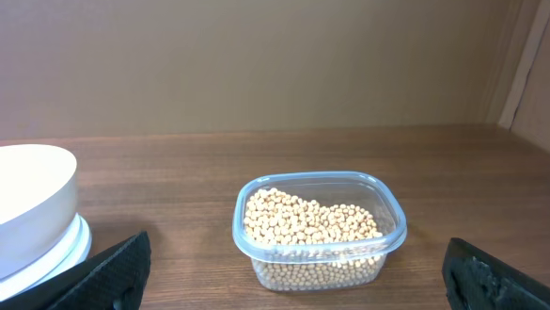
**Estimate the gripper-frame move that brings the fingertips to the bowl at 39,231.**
left: 22.1 centimetres; down: 10.7 centimetres; forward: 12.8 centimetres

